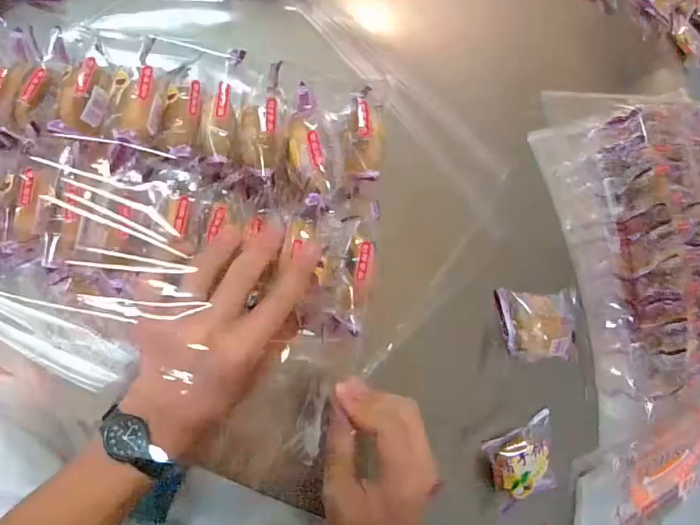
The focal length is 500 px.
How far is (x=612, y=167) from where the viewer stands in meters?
0.533

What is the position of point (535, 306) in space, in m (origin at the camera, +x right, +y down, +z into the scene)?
(0.174, 0.037, 0.435)

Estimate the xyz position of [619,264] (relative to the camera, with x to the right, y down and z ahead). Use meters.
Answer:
(0.321, -0.002, 0.519)

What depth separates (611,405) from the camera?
1.620ft

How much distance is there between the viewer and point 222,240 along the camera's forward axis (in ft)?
1.052

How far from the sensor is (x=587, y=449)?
0.481 m

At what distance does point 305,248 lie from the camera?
1.080ft

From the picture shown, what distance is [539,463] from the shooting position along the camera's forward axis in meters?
0.407

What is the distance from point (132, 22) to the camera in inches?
13.74

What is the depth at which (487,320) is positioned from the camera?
18.20 inches

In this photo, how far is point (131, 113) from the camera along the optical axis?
1.008ft
